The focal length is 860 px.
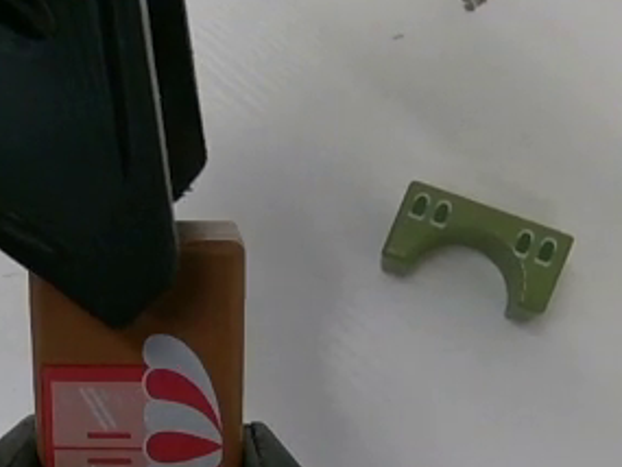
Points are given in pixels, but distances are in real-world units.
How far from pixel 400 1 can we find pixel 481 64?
0.140ft

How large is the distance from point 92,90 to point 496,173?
0.274 m

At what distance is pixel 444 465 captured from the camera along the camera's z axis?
32.7 centimetres

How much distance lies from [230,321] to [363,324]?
0.747 feet

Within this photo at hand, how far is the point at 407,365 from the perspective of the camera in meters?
0.337

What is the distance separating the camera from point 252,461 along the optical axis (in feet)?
0.387

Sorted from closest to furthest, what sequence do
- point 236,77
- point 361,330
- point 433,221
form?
point 433,221, point 361,330, point 236,77

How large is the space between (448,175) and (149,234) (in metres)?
0.261

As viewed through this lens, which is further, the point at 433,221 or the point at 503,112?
the point at 503,112

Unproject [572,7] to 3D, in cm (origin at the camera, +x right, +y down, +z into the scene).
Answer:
(10.1, -8.8, 36.7)

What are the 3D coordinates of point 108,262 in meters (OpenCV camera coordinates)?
(-0.025, 0.004, 0.103)

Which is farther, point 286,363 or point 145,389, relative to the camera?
point 286,363

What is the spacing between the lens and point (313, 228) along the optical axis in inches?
13.83

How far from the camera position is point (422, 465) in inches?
12.90

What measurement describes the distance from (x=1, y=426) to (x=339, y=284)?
15.1 cm

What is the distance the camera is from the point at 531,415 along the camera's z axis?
33.0 cm

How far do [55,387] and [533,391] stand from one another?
0.251 meters

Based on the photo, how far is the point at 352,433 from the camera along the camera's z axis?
33.2 cm

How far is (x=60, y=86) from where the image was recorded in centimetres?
9.5

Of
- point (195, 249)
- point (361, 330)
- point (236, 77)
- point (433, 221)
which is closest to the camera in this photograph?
point (195, 249)

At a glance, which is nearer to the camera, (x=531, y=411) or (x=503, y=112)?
(x=531, y=411)

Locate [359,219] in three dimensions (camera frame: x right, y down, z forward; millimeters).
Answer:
(18, -5, 351)

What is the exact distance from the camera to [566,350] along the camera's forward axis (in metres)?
0.336
